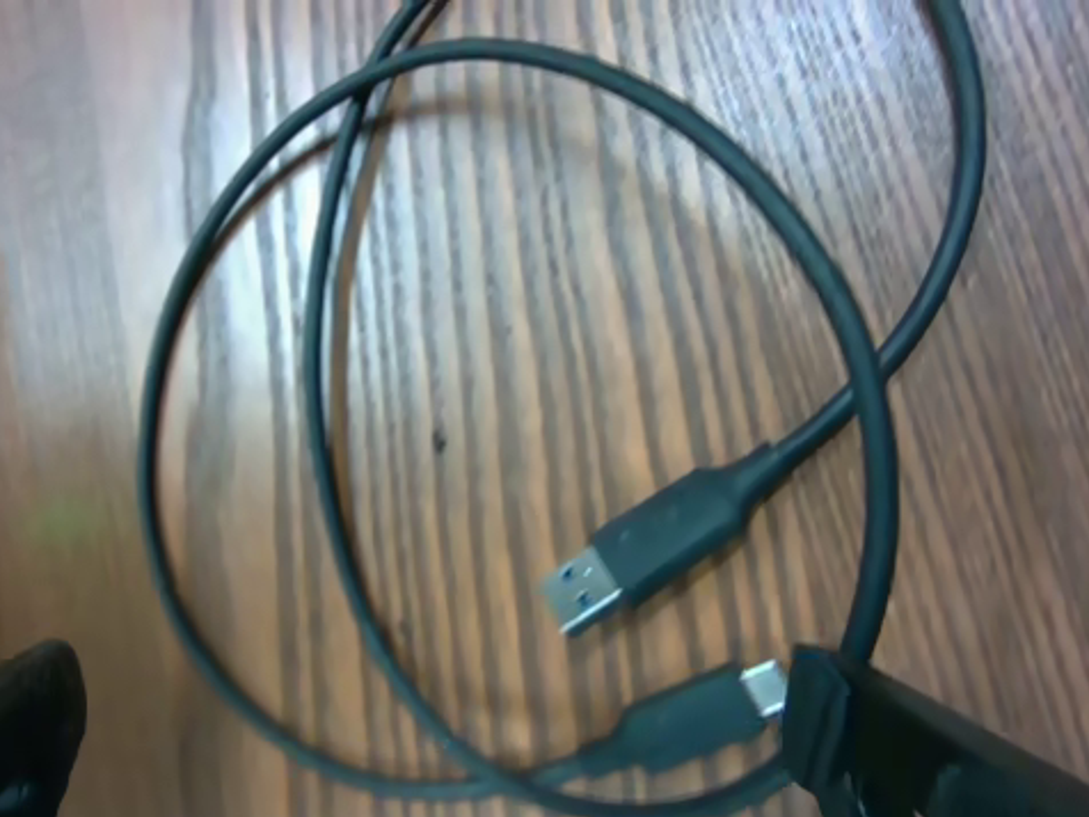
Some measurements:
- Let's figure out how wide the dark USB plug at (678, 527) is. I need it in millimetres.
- 14 millimetres
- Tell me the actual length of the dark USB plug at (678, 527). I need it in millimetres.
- 46 millimetres
